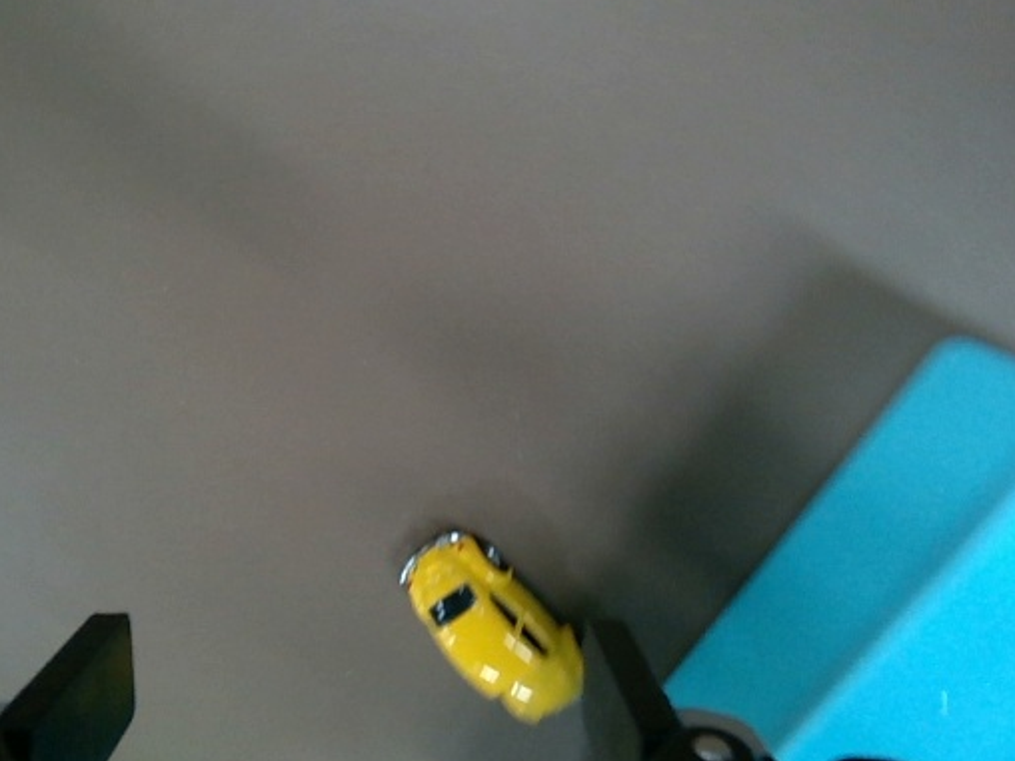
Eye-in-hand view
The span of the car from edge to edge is 5.0 centimetres.
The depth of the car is 35.4 centimetres.
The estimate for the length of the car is 10.0 centimetres.
